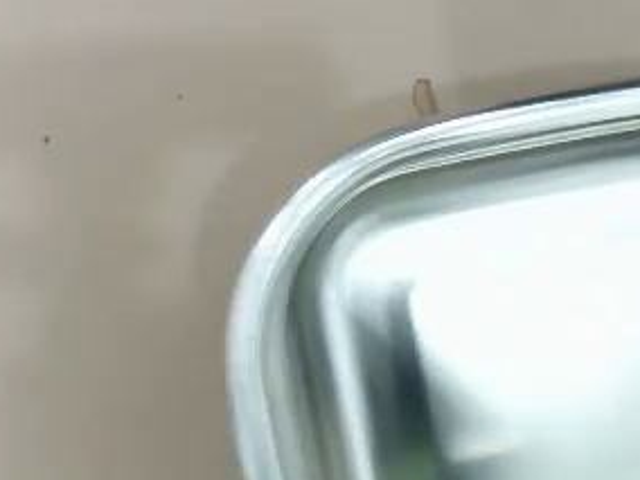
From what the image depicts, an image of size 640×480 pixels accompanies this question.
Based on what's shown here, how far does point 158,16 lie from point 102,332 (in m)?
0.061

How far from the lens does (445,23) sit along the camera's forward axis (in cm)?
15.0

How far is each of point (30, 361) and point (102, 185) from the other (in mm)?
38

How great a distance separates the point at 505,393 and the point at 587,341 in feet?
0.062

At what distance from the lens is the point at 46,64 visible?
149 millimetres

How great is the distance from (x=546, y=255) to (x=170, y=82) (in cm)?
7.7

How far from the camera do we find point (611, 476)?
0.507 feet

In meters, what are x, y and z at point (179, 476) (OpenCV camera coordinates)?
(-0.029, 0.047, 0.158)

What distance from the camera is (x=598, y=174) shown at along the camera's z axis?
14.9cm

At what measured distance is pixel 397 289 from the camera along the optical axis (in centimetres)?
15.0

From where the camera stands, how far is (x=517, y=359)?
0.152 metres

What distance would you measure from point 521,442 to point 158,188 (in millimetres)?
86

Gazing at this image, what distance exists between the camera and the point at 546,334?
0.151 m

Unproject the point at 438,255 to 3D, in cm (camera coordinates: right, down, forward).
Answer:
(2.2, 0.3, 15.0)

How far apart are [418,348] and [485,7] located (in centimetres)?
6.6

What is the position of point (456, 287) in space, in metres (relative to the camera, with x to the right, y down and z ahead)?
(0.025, 0.008, 0.150)

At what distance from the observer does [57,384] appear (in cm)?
15.5

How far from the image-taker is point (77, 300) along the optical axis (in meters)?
0.154
